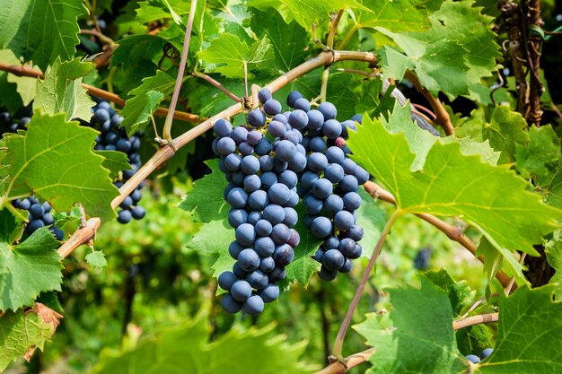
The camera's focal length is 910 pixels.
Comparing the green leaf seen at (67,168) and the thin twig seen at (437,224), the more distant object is the thin twig.
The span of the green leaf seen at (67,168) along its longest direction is 4.1 inches.
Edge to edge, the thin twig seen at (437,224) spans 0.3 inches.
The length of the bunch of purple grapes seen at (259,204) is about 7.9 inches.
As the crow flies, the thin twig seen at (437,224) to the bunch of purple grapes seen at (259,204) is 10.2 inches.
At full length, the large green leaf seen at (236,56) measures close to 2.9 inches.
